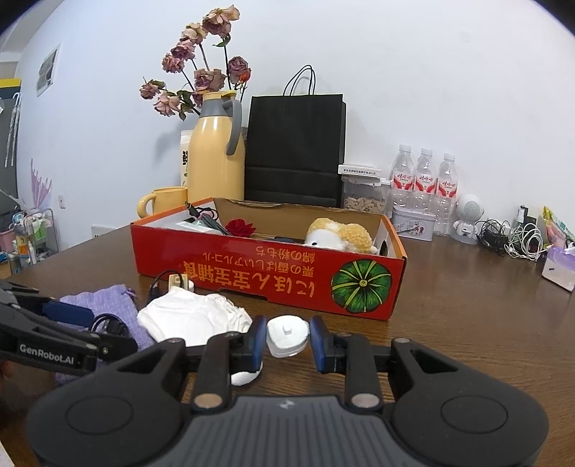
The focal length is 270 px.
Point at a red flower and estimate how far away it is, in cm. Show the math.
Position in the image: (238, 226)
Edges: (227, 223), (252, 233)
Size in pixels = sqrt((252 - 227)^2 + (233 - 223)^2) = 27 px
Real size ≈ 4.7 cm
Depth = focal length * real size / size in pixels = 270 * 4.7 / 27 = 47.0 cm
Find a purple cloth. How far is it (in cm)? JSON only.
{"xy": [114, 300], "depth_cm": 24.7}
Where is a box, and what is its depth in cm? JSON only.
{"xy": [294, 274], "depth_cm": 26.4}
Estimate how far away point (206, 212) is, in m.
0.465
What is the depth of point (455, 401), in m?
0.049
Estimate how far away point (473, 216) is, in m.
0.575
